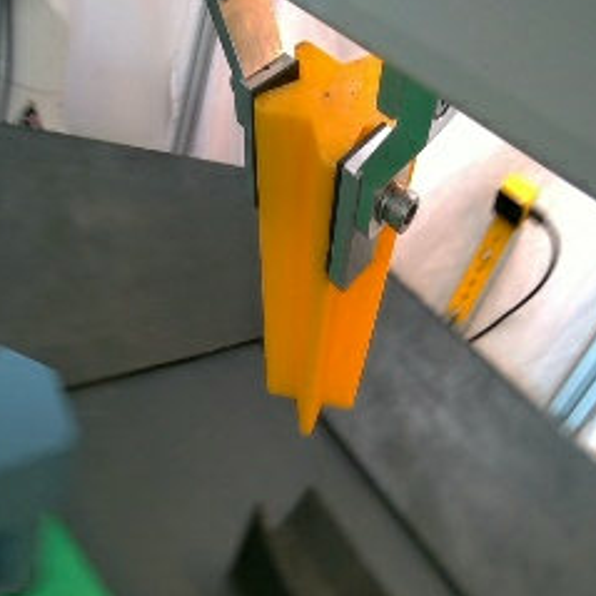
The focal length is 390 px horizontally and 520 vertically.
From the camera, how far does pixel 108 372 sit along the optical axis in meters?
0.432

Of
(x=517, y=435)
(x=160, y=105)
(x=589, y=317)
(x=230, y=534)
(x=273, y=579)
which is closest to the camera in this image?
(x=273, y=579)

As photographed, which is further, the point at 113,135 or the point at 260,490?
the point at 113,135

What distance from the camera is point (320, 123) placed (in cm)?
12.5

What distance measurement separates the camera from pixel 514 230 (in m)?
0.565

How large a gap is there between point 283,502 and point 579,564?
13.18 inches

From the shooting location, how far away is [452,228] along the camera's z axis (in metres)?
0.652

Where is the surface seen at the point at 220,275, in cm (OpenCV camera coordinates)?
(-11.3, -2.4, 56.7)

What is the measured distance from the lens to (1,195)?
0.366 m

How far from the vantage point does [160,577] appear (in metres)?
0.324

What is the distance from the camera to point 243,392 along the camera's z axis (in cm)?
52.9

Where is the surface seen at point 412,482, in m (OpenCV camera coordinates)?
(0.146, 0.177, 0.502)

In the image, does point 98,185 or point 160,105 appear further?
point 160,105

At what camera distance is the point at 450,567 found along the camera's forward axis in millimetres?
460

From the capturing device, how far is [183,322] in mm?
513

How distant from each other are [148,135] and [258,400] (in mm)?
749

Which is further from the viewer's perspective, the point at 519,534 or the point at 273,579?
the point at 519,534

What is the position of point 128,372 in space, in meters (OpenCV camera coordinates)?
(-0.201, 0.067, 0.453)

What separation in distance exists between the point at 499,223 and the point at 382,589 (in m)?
0.415

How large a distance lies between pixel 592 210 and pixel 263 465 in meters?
0.513

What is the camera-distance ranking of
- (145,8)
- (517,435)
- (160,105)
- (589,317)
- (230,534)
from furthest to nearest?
(160,105) → (145,8) → (589,317) → (517,435) → (230,534)

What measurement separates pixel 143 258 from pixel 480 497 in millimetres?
470

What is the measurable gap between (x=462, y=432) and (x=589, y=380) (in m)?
0.184
